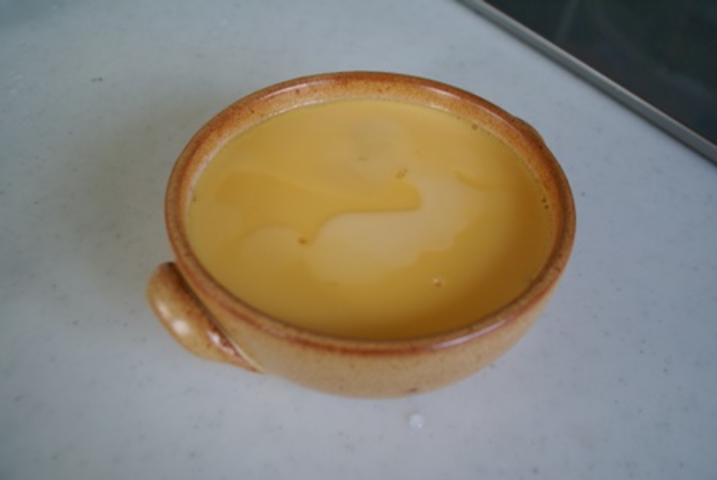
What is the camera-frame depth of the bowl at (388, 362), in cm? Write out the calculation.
Opposite edges: (166, 227), (577, 227)
Actual size across the line of sight ~ 15.6 cm
Apparent size = 577 - 166 = 411 px
Focal length ~ 720 px
Distance from the camera = focal length * actual size / apparent size = 720 * 15.6 / 411 = 27.3 cm
